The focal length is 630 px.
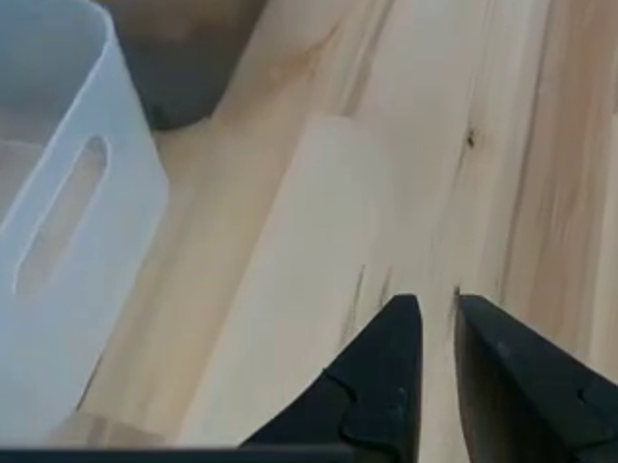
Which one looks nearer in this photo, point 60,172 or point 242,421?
point 60,172

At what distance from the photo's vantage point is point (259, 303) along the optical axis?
241mm

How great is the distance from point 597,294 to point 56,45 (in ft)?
0.721

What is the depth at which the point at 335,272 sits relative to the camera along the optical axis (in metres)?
0.243

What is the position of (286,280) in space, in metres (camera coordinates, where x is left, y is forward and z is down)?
(0.008, 0.244, 0.019)

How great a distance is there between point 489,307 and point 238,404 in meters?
0.144

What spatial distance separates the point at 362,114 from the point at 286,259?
78mm

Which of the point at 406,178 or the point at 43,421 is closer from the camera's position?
the point at 43,421

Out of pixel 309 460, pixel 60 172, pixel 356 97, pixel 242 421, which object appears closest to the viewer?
pixel 309 460

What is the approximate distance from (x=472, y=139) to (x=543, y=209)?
4.4 cm

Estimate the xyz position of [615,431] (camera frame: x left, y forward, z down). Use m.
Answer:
(-0.030, 0.058, 0.020)

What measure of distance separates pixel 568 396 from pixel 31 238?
162 millimetres

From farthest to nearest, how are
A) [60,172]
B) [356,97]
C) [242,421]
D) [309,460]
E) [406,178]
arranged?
[356,97] > [406,178] > [242,421] > [60,172] > [309,460]

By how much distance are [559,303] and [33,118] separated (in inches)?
9.42

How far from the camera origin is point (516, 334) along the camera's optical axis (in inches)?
3.38

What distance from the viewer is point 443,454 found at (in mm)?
203

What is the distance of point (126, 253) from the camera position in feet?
0.802

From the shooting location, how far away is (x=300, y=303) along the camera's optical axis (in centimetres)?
23.8

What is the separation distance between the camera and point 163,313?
24.6cm

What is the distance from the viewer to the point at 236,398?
0.224 m

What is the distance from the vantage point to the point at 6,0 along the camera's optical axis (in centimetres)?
22.5

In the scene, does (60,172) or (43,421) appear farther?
(43,421)

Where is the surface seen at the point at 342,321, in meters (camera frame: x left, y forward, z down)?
(-0.013, 0.232, 0.033)
